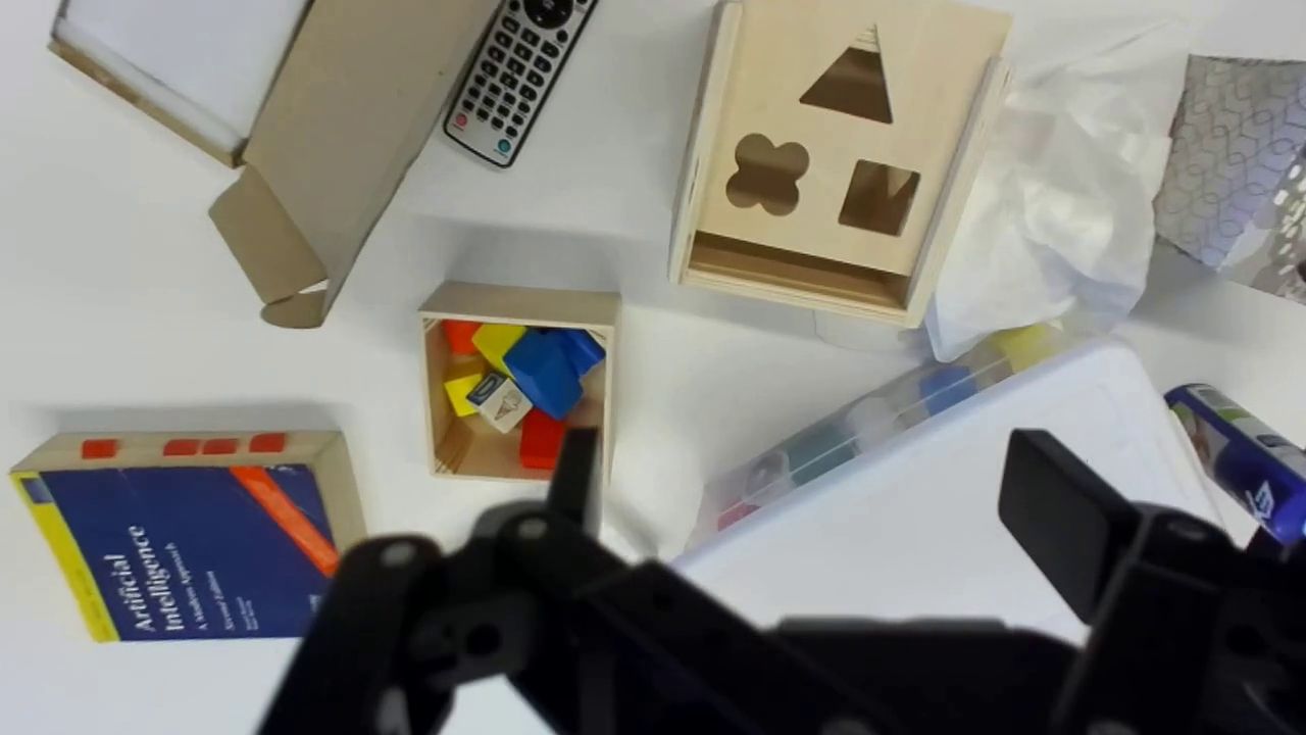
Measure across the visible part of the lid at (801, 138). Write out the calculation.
Real span ≈ 14.8 cm
Edges: (694, 118), (977, 173)
Span in the image = √((977 - 694)² + (173 - 118)²) = 288 px
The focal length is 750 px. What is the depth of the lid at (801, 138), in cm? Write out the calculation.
Depth = focal length × real span / span in the image = 750 × 14.8 / 288 = 38.5 cm
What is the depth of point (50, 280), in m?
0.552
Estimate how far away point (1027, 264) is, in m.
0.494
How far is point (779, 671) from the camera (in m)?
0.078
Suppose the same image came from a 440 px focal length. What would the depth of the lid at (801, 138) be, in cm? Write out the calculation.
Depth = focal length × real span / span in the image = 440 × 14.8 / 288 = 22.6 cm
